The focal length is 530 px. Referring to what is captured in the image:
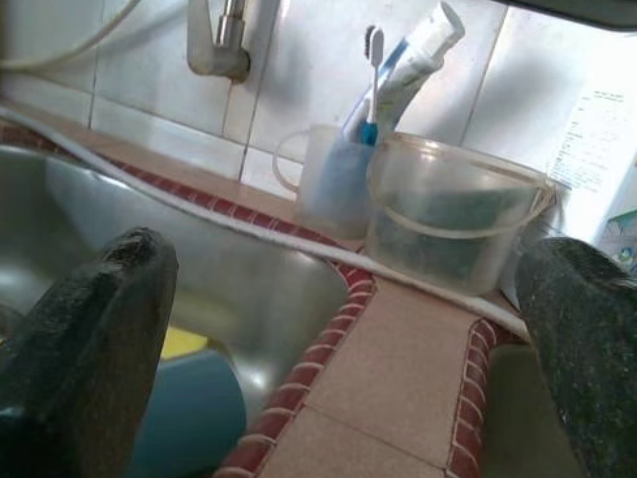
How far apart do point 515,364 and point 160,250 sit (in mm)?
322

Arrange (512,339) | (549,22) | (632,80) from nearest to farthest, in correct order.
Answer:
1. (632,80)
2. (512,339)
3. (549,22)

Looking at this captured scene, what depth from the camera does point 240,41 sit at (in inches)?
17.81

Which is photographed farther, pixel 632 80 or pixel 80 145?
pixel 80 145

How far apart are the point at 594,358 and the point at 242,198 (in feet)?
1.336

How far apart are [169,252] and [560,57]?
0.398 m

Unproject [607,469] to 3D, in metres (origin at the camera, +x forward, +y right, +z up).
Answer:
(0.074, 0.040, -0.032)

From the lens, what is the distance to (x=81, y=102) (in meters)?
0.555

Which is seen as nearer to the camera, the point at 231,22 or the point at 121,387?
the point at 121,387

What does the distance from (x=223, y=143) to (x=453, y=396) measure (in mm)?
346

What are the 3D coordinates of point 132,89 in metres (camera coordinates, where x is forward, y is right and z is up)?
(0.531, -0.193, 0.155)

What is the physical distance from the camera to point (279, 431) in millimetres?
205

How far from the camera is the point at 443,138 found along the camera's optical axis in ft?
1.455

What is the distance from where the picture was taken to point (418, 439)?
22.1 cm

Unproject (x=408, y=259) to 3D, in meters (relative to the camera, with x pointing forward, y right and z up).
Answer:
(0.356, 0.060, -0.014)

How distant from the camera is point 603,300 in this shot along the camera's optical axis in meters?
0.076

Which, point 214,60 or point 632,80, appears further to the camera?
point 214,60

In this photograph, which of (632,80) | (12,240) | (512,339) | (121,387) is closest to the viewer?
(121,387)

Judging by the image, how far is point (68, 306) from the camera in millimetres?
65

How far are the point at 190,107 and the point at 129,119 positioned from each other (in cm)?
7.7

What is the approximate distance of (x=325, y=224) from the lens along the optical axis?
0.428 m

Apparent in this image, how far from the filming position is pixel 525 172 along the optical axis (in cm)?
37.9

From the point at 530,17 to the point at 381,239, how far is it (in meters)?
0.210
